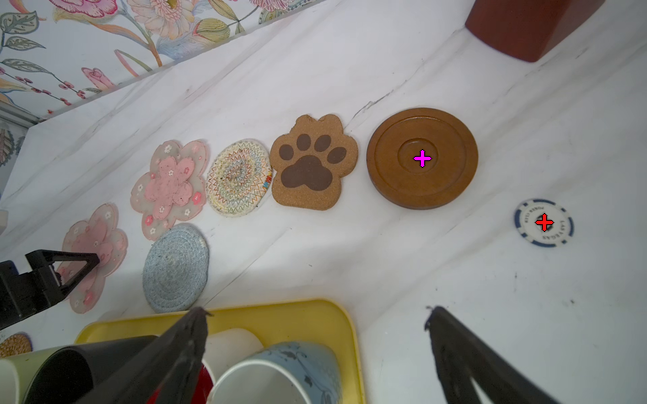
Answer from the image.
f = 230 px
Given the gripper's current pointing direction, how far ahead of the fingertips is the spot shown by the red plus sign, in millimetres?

102 millimetres more.

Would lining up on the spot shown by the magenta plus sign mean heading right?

Yes

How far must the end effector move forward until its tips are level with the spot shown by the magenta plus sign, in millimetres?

That'd be 169 millimetres.

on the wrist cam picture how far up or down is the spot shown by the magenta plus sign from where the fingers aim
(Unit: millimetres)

7 millimetres up in the wrist view.

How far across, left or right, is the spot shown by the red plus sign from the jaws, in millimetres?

Close to 204 millimetres to the right.

